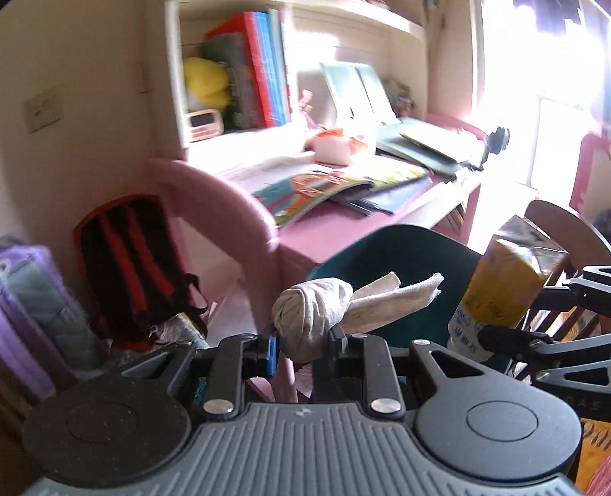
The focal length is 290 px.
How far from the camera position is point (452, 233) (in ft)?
4.196

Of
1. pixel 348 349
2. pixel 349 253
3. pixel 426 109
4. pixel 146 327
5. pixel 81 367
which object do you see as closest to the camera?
pixel 348 349

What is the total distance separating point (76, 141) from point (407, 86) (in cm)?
126.7

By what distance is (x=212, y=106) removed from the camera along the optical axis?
0.535 m

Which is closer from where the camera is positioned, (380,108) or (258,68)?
(258,68)

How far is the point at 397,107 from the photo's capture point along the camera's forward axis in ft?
3.469

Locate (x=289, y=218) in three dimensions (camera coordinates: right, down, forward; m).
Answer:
(-0.018, -0.044, 0.359)

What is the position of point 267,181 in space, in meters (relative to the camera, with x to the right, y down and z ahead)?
(-0.059, -0.119, 0.462)

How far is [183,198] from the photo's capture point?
578 mm

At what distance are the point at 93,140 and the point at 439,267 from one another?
0.753 metres

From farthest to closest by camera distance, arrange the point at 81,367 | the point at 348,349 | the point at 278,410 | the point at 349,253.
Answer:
the point at 81,367, the point at 349,253, the point at 348,349, the point at 278,410

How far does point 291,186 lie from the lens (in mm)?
425

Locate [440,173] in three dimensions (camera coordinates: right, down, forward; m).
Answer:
(0.295, -0.174, 0.551)

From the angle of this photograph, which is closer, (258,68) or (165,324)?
(258,68)

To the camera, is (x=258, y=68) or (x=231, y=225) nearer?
(x=231, y=225)

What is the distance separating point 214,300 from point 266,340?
85.0 centimetres

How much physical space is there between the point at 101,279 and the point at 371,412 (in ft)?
2.326

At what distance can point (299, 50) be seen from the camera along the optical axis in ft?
2.433

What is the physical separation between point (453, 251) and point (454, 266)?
0.071 ft

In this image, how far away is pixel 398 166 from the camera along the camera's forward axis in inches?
21.44

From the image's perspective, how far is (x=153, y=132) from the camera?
23.66 inches

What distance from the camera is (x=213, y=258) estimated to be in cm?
87.0

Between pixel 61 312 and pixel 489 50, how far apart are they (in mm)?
1809
